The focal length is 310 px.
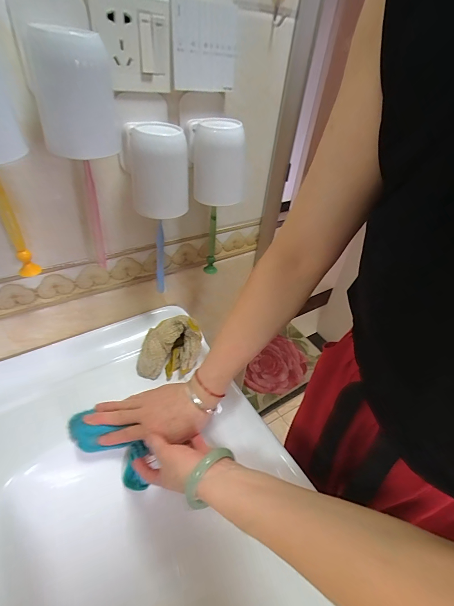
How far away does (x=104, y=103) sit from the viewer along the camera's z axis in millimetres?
361

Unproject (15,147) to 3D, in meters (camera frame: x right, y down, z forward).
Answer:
(-0.216, -0.159, 0.316)

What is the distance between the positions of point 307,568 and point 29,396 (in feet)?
1.449

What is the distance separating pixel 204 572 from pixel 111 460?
203 millimetres

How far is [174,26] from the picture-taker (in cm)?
35.1

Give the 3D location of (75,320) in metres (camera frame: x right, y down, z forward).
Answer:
(-0.254, 0.029, 0.521)

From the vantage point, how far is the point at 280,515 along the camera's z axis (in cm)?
26.4

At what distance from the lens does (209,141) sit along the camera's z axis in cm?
39.5

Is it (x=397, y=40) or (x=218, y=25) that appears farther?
(x=218, y=25)

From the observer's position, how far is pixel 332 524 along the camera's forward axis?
9.55 inches

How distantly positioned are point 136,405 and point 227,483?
0.645ft

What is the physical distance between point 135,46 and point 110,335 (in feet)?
1.366

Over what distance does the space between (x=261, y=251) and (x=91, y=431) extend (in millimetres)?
457

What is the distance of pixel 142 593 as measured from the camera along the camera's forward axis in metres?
0.410

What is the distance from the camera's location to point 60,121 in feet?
1.216

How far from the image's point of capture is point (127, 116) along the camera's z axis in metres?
0.393

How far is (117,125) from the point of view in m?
0.405

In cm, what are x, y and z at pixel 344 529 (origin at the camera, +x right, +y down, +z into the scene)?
(9.0, 17.3, 23.7)

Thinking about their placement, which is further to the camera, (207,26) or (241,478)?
(207,26)

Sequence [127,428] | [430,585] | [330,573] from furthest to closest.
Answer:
[127,428], [330,573], [430,585]

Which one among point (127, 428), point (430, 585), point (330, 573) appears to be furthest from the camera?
point (127, 428)

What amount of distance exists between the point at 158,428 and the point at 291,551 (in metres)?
0.218
